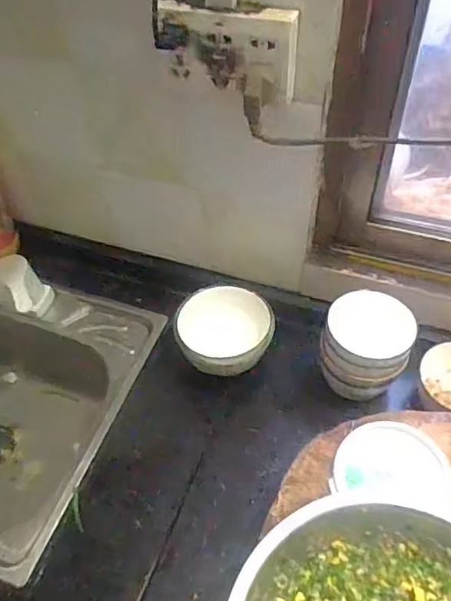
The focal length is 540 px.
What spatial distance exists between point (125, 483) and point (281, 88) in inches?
19.19

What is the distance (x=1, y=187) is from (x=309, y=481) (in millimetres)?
646

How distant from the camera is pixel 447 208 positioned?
791mm

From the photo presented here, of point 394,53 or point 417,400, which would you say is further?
point 417,400

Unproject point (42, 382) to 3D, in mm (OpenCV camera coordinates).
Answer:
(-358, 162, 1044)

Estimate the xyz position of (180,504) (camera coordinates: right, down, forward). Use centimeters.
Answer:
(-5.4, 24.6, 63.4)

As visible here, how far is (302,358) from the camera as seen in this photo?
747 mm

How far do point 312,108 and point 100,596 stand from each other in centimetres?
58.2

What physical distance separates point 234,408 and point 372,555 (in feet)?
0.843

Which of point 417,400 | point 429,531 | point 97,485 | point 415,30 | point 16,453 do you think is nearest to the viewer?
point 429,531

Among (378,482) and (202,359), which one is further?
(202,359)

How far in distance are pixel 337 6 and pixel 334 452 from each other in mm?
455

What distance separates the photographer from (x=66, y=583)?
1.941 feet

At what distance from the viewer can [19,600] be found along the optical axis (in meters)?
0.583

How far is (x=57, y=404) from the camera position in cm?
102.3

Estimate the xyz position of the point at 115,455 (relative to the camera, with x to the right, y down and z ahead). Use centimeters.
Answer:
(-14.1, 20.0, 68.1)

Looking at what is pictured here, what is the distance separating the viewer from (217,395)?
72.2 cm

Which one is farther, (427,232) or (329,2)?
(427,232)

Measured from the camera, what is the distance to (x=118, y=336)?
31.94 inches

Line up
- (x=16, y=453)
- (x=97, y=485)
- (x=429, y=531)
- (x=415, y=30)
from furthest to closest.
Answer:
(x=16, y=453), (x=97, y=485), (x=415, y=30), (x=429, y=531)

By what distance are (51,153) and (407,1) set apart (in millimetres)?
553

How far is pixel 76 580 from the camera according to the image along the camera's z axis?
0.594m

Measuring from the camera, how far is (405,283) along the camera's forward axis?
71.1cm
